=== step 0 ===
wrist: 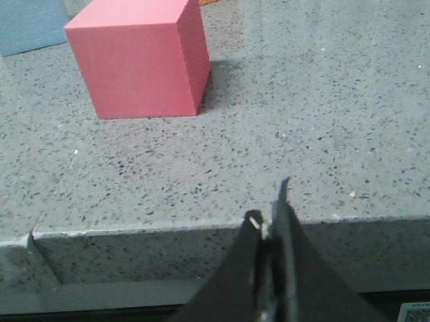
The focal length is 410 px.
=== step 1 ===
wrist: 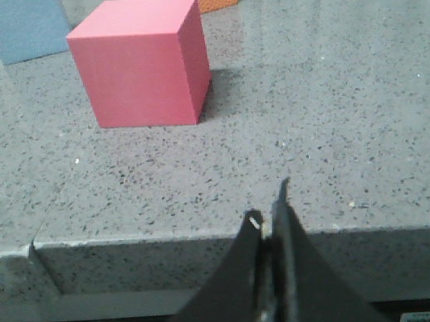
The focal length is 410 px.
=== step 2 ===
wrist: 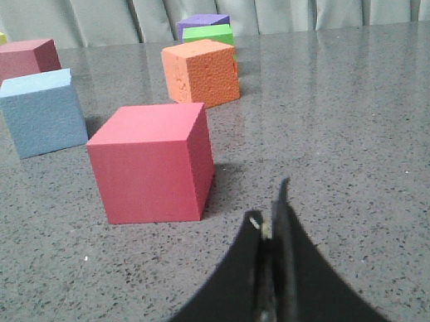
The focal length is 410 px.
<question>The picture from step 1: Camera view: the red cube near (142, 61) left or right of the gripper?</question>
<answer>left</answer>
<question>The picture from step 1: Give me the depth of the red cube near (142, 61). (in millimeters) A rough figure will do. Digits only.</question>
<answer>227</answer>
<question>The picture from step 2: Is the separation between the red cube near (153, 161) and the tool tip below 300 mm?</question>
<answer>Yes.</answer>
